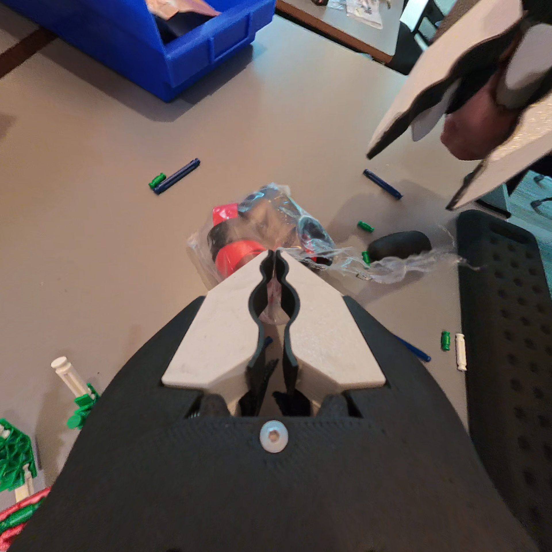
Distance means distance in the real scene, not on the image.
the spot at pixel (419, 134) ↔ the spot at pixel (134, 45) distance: 257 millimetres
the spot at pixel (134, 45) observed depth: 207 millimetres
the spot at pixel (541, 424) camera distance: 190 millimetres
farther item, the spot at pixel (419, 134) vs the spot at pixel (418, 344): The spot at pixel (418, 344)
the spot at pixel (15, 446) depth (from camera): 122 millimetres
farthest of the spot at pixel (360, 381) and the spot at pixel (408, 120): The spot at pixel (408, 120)
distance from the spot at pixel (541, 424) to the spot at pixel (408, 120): 261 millimetres
